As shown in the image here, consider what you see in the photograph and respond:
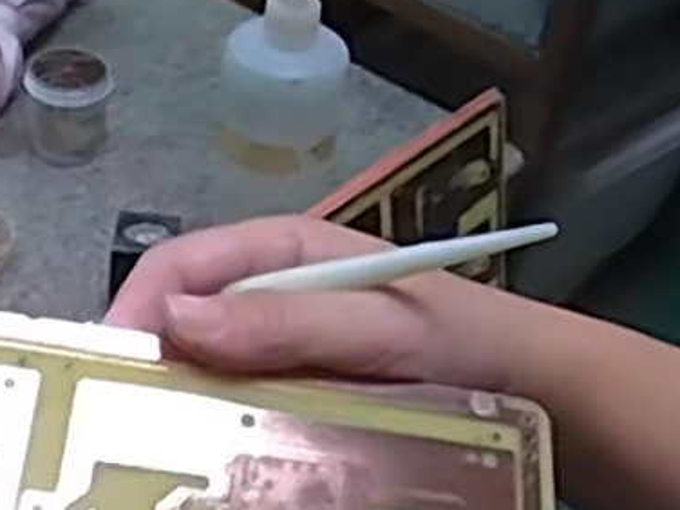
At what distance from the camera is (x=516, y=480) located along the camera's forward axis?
313mm

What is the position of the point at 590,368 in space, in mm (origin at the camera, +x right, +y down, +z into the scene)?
(71, 31, 353)

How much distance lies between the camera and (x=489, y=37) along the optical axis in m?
0.87

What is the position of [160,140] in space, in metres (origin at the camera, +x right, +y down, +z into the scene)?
(-0.126, -0.081, 0.824)

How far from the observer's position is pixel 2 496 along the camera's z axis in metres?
0.28

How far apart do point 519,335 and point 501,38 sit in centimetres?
55.6

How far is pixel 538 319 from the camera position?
0.35 metres

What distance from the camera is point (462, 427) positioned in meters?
0.32

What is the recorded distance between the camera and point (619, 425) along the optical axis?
0.35 metres

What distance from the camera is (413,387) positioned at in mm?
316

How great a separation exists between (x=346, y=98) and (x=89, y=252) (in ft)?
0.86

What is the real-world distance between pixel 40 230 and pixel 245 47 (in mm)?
177

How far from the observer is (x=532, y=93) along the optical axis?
2.955ft

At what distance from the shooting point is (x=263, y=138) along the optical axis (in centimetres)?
69.5

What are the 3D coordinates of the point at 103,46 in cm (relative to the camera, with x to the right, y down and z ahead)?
(-18.5, -16.4, 91.5)
